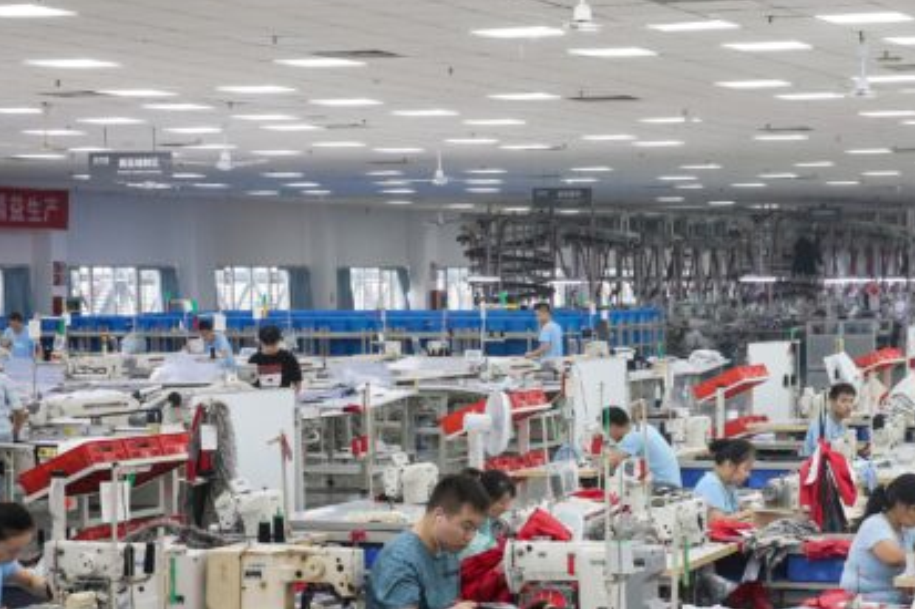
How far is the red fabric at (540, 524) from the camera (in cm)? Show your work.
Endpoints: (515, 534), (572, 535)
Actual span ≈ 22.3 cm
Apparent span = √((572 − 515)² + (535 − 534)²) = 57 px
Focal length ≈ 2070 px
Depth = focal length × actual span ÷ apparent span = 2070 × 22.3 ÷ 57 = 809.8 cm
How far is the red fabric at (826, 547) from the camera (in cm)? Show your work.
Endpoints: (801, 550), (850, 545)
Actual span ≈ 22.9 cm
Apparent span = √((850 − 801)² + (550 − 545)²) = 49 px
Depth = focal length × actual span ÷ apparent span = 2070 × 22.9 ÷ 49 = 967.4 cm
